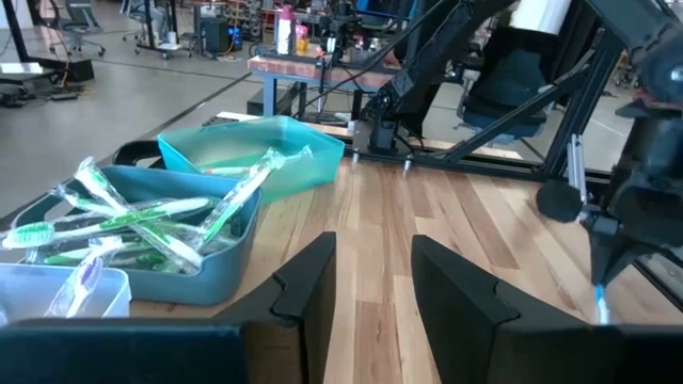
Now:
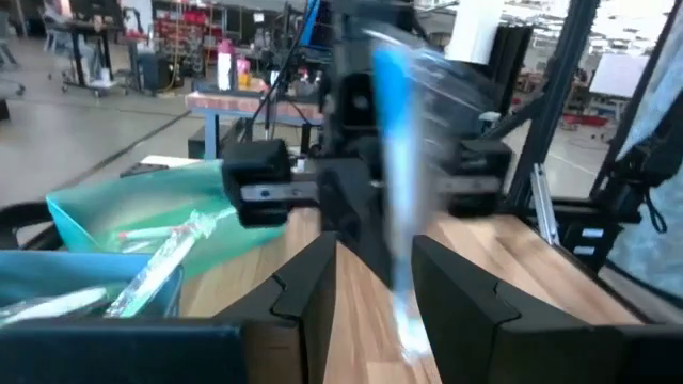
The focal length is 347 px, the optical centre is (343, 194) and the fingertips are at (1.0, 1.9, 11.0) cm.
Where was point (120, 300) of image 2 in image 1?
[217, 208]
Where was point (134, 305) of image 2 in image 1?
[228, 212]
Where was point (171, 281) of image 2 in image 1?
[252, 198]
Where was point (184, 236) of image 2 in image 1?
[261, 167]
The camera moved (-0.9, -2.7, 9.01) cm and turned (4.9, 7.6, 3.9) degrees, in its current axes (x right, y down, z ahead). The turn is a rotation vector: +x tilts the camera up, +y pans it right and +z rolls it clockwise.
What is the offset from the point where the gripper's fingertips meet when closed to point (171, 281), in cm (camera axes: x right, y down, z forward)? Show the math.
Same point in image 1: (252, 198)
Lens distortion: small
Corrected for the turn = (252, 198) rotated by (-4.9, -7.6, -3.9) degrees = (202, 237)
Disparity in y = 237 - 281 = -44 px
Pixels from centre = 237 - 194 = 43 px
Depth = (focal length * move down - pixels from centre * move ahead) / disparity = (347 * (-2.7) - 43 * 9.01) / (-44) = (-936.9 - 387.43) / (-44) = -1324.33 / (-44) = 30.1 cm
Right of the camera: about -15.2 cm
Down from the camera: about 7.5 cm
From the fingertips = (right, down, depth) - fingertips = (-15.2, 7.5, 30.1) - (1.0, 1.9, 11.0) = (-16.2, 5.6, 19.1) cm
Would closing now pinch that exact spot? no
